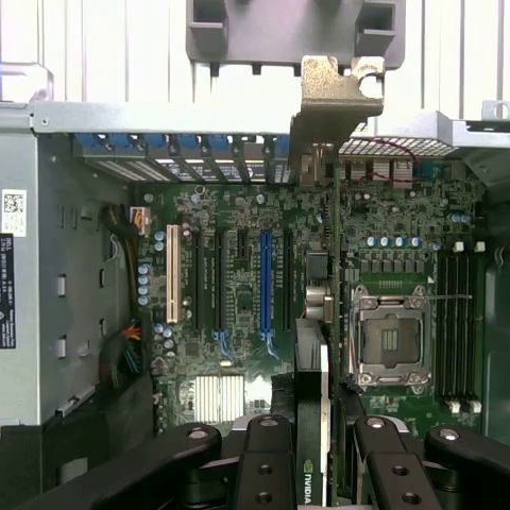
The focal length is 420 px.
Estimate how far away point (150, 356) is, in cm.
37.1
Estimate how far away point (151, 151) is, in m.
0.272
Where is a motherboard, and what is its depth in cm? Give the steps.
Location: (237, 259)
Opposite edges: (142, 311), (480, 295)
Apparent span = sqrt((480 - 142)^2 + (311 - 295)^2) = 338 px
True span: about 31.2 cm
Depth = focal length * true span / apparent span = 420 * 31.2 / 338 = 38.8 cm
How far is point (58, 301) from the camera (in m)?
0.254
